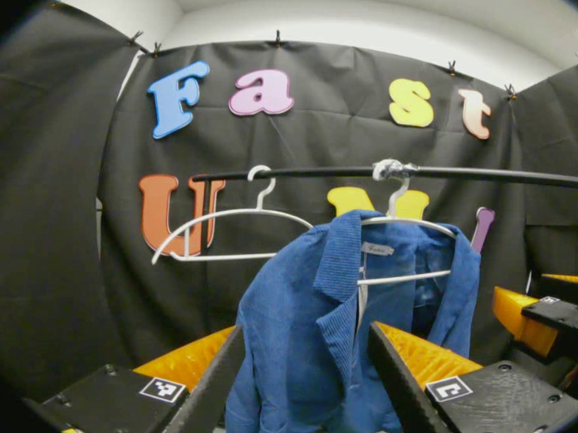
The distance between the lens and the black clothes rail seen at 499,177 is 229 mm.
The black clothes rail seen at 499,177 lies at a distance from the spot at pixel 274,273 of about 316 mm.
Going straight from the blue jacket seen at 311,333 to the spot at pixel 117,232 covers 787 mm.
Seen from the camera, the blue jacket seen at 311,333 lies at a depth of 272 mm.
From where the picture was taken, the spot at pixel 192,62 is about 778 mm away.
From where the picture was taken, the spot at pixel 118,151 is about 727 mm away.
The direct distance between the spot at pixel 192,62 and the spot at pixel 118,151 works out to 495 mm.
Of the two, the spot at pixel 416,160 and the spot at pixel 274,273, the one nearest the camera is the spot at pixel 274,273.
